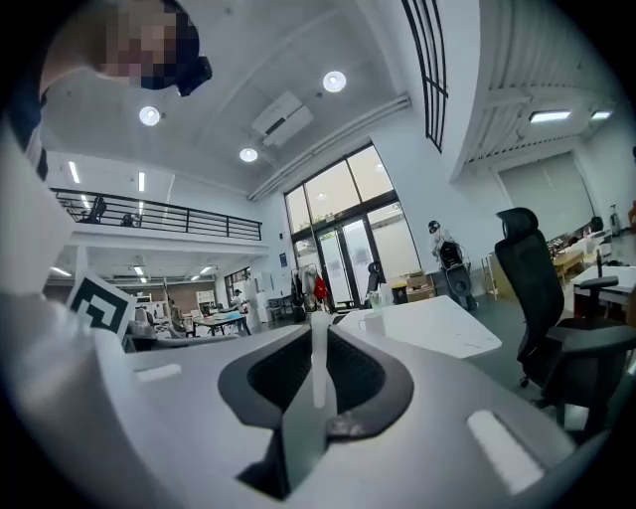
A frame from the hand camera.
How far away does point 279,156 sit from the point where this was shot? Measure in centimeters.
Around 466.2 centimeters.

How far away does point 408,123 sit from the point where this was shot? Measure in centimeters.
Around 267.9 centimeters.

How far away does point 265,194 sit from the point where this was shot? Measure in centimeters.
Around 529.2 centimeters.

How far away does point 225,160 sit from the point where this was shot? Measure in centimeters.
Around 437.7 centimeters.

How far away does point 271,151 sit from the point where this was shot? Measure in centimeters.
Around 437.7 centimeters.

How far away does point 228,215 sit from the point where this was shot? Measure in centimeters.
Around 450.4 centimeters.

